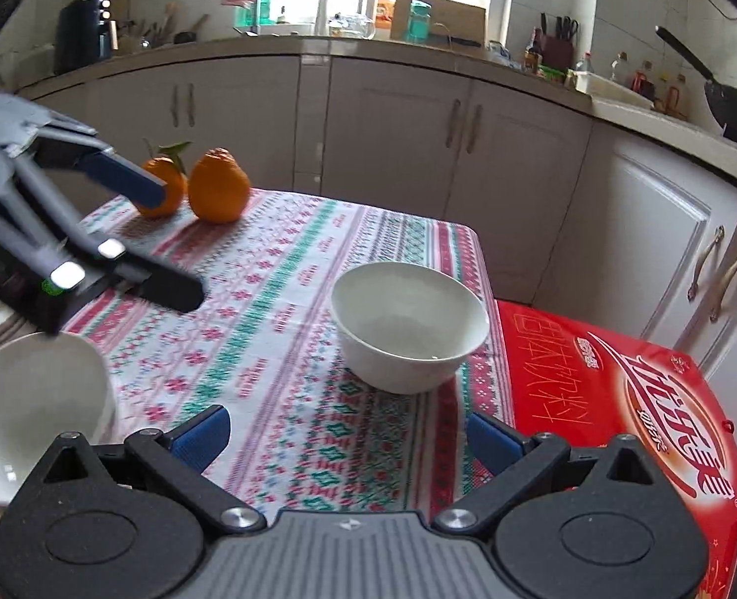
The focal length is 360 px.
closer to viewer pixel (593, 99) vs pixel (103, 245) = pixel (103, 245)
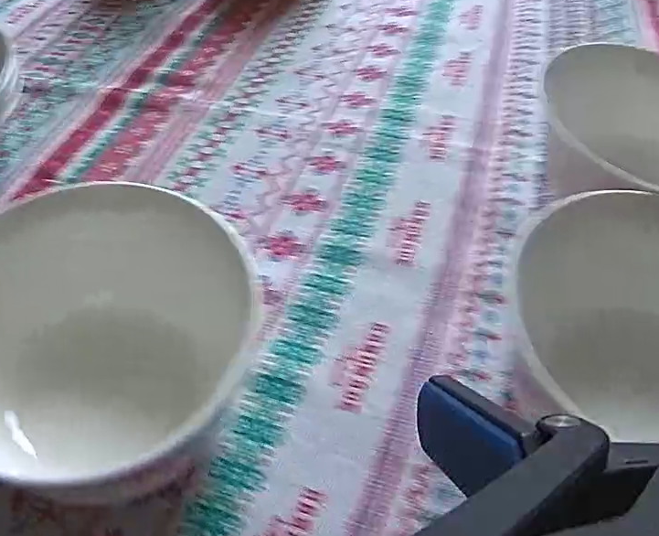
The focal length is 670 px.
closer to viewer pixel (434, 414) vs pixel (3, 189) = pixel (434, 414)
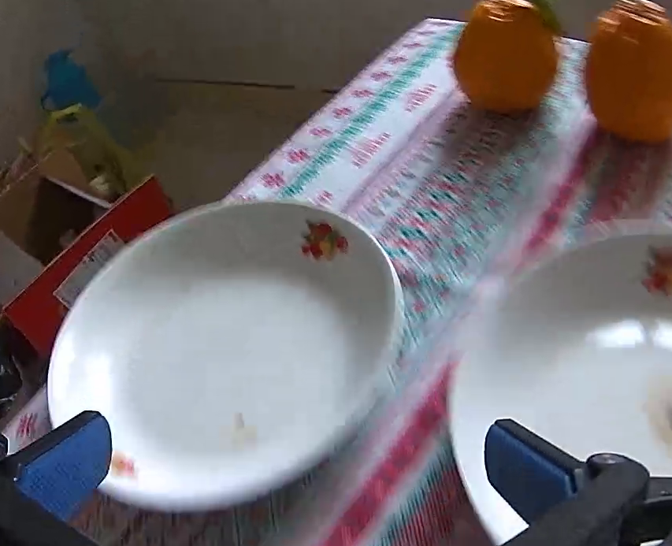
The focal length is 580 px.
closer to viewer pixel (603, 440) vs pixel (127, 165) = pixel (603, 440)
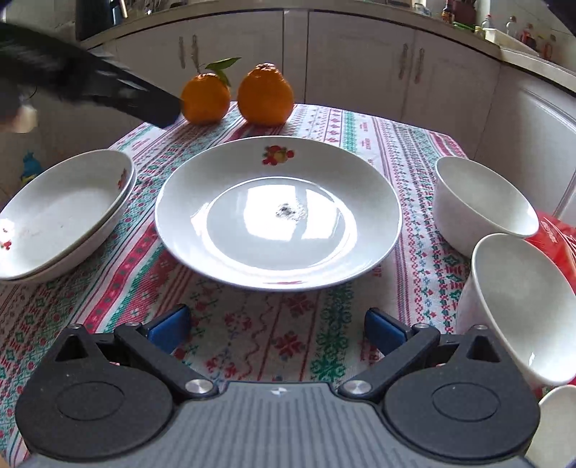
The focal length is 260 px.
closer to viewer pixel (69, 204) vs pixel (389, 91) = pixel (69, 204)
